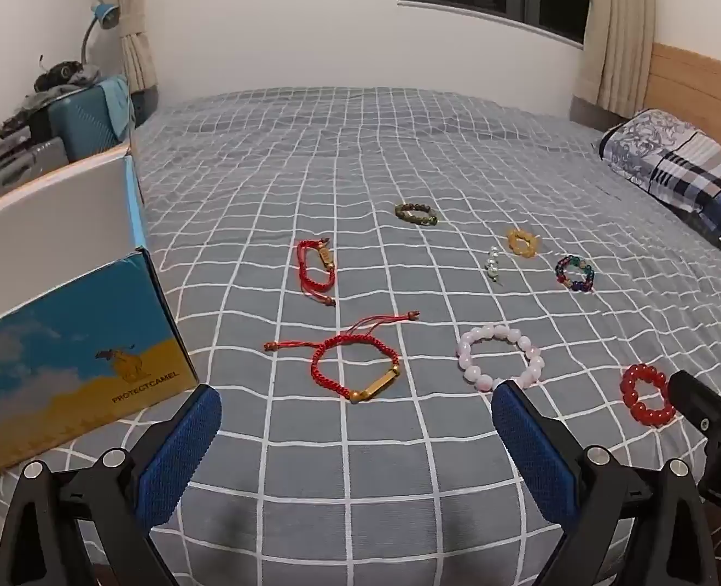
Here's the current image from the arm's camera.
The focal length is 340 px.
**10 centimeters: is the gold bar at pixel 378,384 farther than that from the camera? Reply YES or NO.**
YES

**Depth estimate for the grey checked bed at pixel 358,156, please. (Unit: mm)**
659 millimeters

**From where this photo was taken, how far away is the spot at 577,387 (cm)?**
21.4 centimeters

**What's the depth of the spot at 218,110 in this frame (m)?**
0.932 meters

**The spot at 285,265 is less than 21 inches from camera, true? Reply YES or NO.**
YES

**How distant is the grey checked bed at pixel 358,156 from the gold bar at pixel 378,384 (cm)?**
55.7 centimeters

